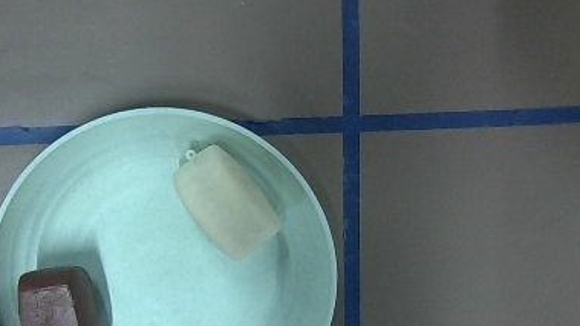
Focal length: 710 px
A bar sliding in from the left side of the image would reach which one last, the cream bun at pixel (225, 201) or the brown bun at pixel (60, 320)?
the cream bun
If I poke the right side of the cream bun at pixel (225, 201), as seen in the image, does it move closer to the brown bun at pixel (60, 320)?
yes
